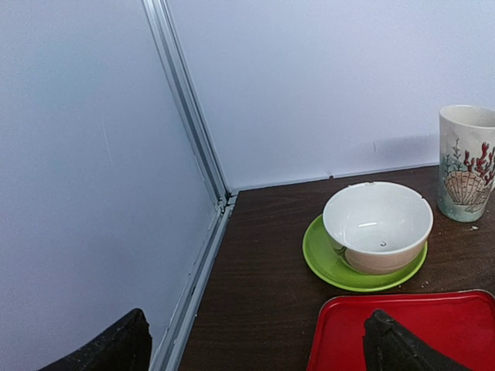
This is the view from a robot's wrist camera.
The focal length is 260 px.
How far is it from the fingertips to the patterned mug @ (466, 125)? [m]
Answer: 0.29
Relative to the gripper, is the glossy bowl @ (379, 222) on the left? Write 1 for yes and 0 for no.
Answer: 0
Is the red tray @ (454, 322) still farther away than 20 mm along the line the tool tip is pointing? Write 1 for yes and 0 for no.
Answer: 1
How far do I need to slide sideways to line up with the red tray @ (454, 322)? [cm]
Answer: right: 19
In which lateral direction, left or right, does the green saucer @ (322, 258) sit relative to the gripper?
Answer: right
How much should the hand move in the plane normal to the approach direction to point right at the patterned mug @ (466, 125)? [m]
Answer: right: 0.23, up: 0.07
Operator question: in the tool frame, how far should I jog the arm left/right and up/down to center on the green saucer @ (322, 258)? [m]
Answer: right: 0.08, down: 0.10
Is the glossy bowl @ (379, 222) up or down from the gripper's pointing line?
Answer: down
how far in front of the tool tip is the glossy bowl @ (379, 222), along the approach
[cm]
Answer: 18
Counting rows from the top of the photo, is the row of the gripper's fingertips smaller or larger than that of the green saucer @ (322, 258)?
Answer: larger
